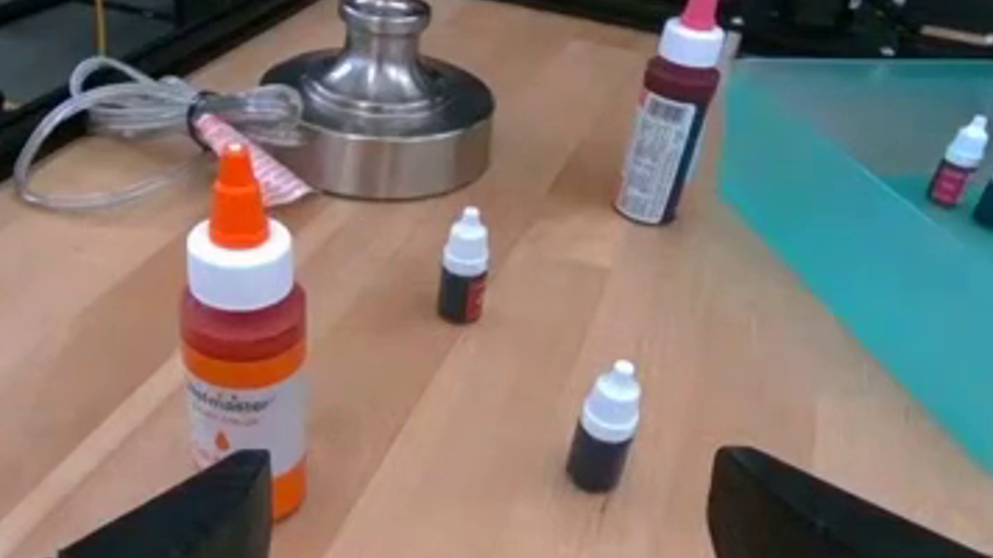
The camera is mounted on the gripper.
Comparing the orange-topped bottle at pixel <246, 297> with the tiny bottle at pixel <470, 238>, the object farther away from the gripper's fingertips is the tiny bottle.
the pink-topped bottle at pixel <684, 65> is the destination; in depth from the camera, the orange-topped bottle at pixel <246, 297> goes farther
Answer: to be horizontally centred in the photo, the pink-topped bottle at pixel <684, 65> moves left.
